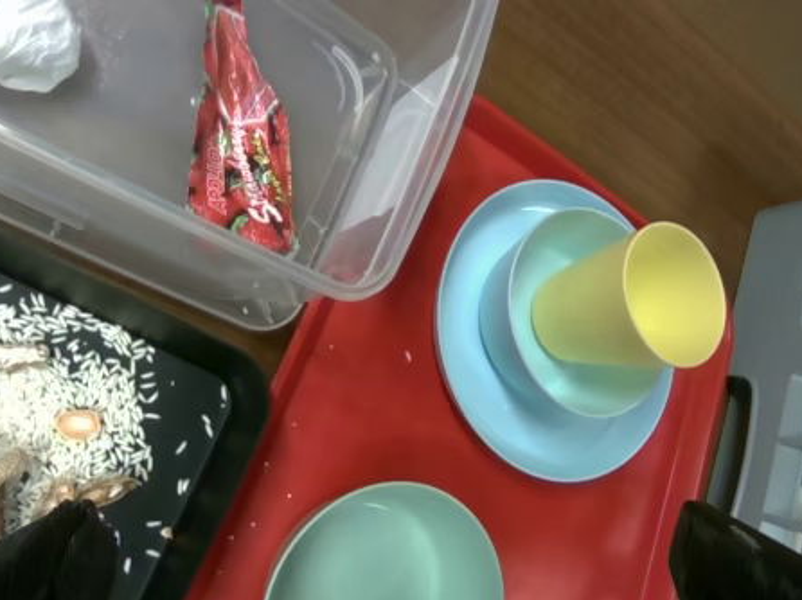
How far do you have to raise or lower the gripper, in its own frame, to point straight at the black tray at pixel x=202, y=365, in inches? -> Down 2.8 inches.
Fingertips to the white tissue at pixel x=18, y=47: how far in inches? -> 10.3 inches.
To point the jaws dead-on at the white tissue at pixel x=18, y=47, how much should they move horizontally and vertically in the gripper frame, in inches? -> Left 6.1 inches, then up 2.8 inches.
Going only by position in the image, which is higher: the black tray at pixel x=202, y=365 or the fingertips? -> The black tray at pixel x=202, y=365.
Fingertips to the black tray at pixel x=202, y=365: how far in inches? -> 8.3 inches.
